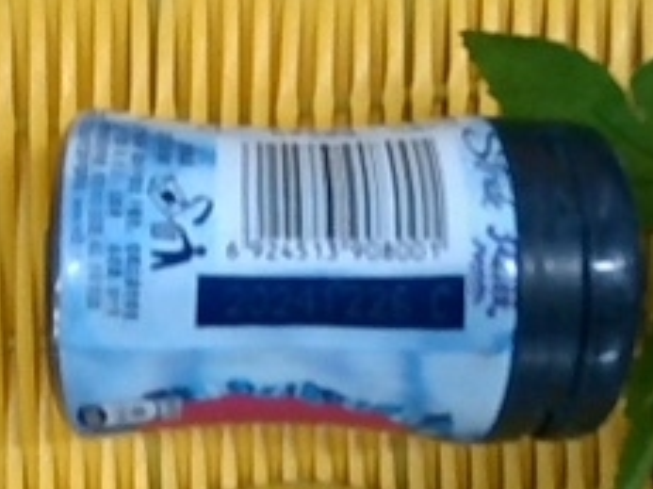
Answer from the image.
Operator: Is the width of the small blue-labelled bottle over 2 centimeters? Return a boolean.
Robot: true
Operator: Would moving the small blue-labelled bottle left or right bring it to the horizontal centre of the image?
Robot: left
